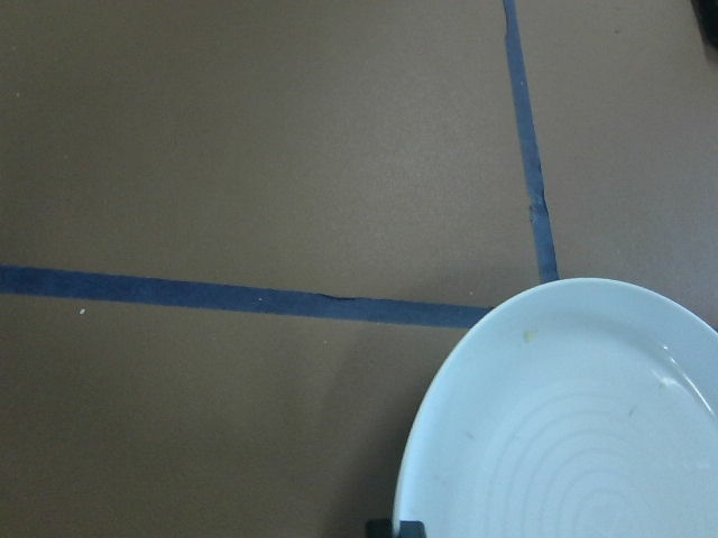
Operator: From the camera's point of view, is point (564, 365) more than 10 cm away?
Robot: Yes.
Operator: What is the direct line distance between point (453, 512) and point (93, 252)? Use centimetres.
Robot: Approximately 15.2 cm.
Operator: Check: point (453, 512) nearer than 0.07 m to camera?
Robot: No.
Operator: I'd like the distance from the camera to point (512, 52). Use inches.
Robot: The camera is 10.9 in from point (512, 52).
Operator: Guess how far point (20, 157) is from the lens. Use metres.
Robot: Roughly 0.188 m from the viewpoint.
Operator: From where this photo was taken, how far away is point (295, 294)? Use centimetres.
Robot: Roughly 19.7 cm.
